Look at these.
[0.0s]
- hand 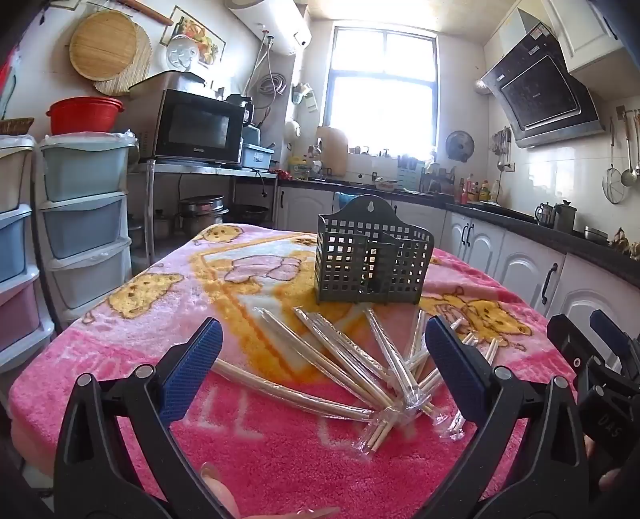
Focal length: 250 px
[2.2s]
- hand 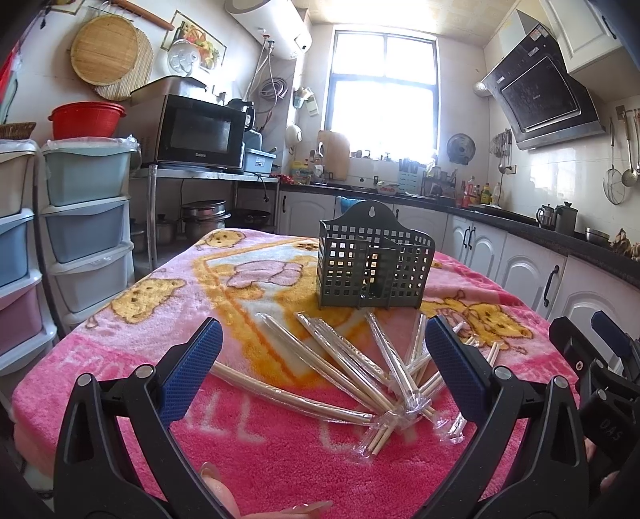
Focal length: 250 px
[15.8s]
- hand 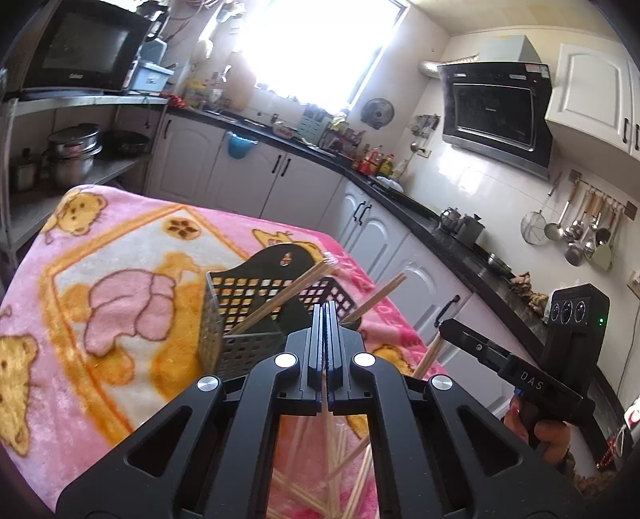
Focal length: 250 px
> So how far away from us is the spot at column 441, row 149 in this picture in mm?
Around 1564 mm.
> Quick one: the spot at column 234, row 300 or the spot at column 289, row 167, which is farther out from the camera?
Looks like the spot at column 289, row 167.
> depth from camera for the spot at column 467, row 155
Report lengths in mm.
Depth: 1325 mm.
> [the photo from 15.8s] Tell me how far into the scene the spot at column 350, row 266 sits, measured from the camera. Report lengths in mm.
I'd say 692 mm.
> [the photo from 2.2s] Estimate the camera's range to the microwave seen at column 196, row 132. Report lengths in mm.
I'd estimate 763 mm.
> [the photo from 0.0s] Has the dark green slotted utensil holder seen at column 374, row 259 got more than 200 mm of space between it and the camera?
yes
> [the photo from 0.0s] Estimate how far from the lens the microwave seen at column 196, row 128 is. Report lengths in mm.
About 757 mm.
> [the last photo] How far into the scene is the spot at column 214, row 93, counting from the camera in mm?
It's 1343 mm away.
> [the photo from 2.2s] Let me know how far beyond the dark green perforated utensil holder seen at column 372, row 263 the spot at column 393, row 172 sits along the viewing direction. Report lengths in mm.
by 1727 mm
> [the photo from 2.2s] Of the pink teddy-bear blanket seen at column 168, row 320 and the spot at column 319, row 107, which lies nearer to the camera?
It looks like the pink teddy-bear blanket seen at column 168, row 320 is nearer.
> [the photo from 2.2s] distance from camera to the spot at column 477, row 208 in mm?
Depth: 1212 mm.
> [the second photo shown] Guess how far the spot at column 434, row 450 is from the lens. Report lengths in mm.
130 mm or so.
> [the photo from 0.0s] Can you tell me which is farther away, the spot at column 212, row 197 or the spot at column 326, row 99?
It would be the spot at column 326, row 99.
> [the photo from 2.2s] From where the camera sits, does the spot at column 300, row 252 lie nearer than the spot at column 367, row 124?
yes
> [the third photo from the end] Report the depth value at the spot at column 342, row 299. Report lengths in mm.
364 mm or so.
